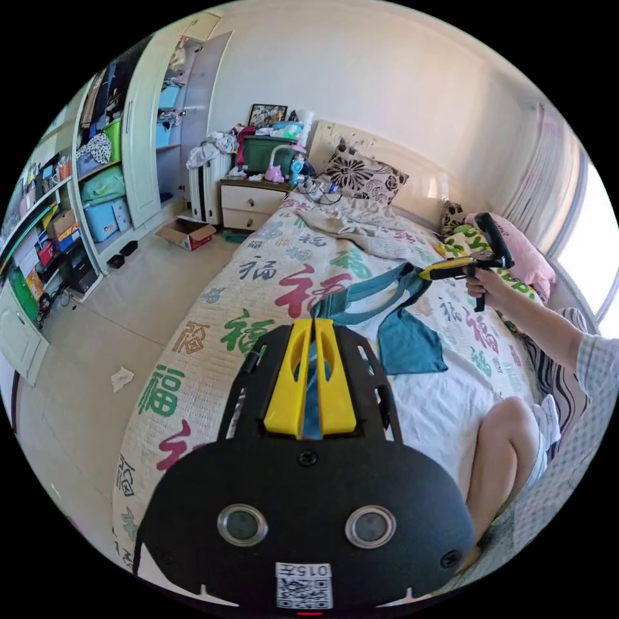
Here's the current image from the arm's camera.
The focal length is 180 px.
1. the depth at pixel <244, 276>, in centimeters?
45.8 centimeters
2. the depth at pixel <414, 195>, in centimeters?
129.7 centimeters
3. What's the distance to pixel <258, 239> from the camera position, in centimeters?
60.6 centimeters
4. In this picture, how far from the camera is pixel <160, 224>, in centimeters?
133.7 centimeters
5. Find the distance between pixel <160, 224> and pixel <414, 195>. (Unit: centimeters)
252.3 centimeters
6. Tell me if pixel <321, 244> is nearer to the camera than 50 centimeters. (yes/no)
no
